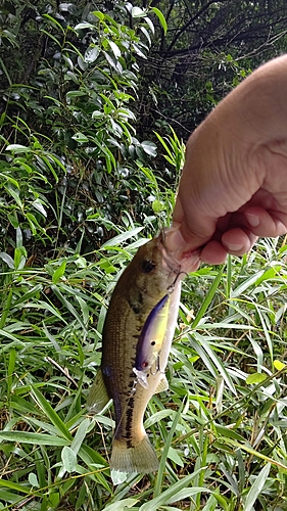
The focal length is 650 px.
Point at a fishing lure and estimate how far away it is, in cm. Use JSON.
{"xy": [151, 341], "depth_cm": 56.6}
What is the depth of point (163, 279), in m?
0.554
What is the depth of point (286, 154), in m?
0.519
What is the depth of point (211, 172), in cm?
51.2
